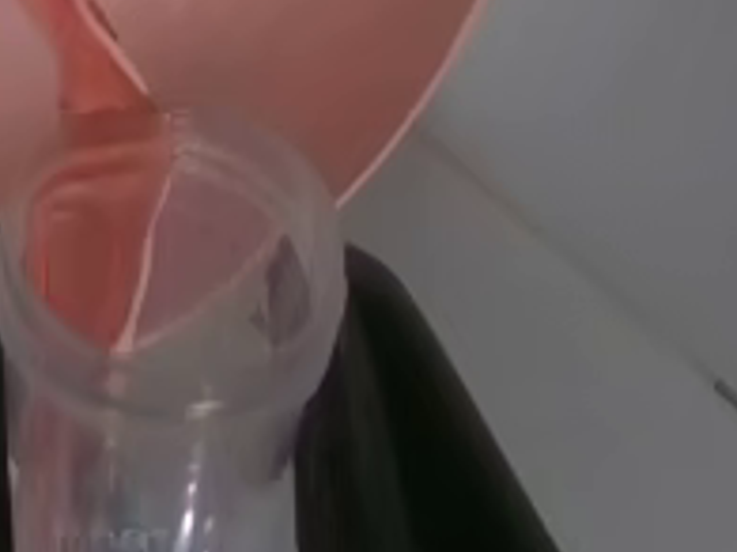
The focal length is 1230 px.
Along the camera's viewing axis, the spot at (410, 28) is 29.5 centimeters out.
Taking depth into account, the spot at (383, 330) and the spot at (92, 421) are 2.6 centimeters apart.
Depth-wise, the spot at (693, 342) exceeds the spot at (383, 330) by 31.3 centimeters.
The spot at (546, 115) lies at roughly 41.4 centimeters from the camera.
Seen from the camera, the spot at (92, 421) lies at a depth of 10.2 centimeters.
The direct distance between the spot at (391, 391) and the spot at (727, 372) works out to 33.1 centimeters.
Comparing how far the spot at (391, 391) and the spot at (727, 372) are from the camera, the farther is the spot at (727, 372).
